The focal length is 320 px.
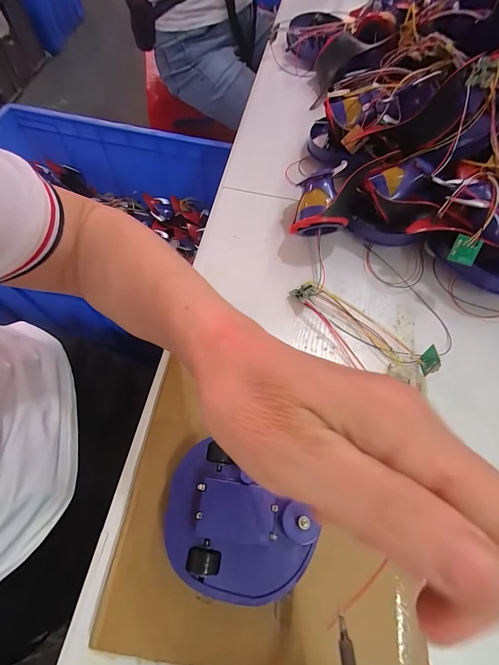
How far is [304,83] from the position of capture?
20.40 inches

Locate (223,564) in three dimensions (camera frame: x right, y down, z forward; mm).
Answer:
(-18, 161, 220)

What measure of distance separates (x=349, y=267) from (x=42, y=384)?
0.355 m

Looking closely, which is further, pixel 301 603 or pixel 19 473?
pixel 19 473

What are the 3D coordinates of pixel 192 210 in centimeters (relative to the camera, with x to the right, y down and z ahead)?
(-14.0, -30.2, 78.5)

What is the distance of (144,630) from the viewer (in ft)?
0.696

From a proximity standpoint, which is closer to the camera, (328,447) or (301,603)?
(328,447)

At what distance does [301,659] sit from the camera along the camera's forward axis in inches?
8.26

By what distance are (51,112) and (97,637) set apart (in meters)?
0.863

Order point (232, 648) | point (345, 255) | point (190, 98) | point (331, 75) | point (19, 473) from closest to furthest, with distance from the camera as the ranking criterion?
point (232, 648)
point (19, 473)
point (345, 255)
point (331, 75)
point (190, 98)

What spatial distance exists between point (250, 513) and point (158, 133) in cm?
71.5

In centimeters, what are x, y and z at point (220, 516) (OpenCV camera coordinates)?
(-2.0, 12.9, 22.3)

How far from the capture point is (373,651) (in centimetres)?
21.5

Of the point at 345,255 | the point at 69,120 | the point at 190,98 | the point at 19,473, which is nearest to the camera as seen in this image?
the point at 19,473

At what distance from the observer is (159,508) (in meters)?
0.245

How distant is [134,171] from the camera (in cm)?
73.7

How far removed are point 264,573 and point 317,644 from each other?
57 millimetres

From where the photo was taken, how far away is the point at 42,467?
0.299m

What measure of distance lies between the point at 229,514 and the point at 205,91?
1006 millimetres

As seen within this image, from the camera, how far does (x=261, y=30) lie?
93.1cm

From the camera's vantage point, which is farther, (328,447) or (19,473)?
(19,473)

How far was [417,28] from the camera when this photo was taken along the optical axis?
426 millimetres

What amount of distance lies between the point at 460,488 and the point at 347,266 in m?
0.301
